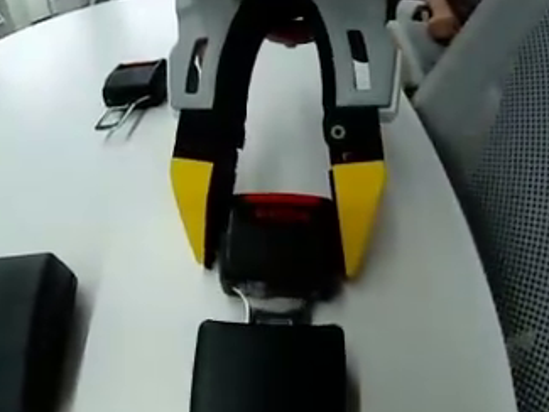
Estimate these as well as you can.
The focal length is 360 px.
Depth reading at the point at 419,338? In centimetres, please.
13.8 centimeters.
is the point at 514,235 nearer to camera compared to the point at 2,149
Yes.
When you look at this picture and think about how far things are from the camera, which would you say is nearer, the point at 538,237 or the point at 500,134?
The point at 538,237.
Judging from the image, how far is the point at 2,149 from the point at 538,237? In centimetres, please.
38.7 centimeters.
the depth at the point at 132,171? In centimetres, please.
20.9 centimeters.
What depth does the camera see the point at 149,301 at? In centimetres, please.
15.0 centimeters.
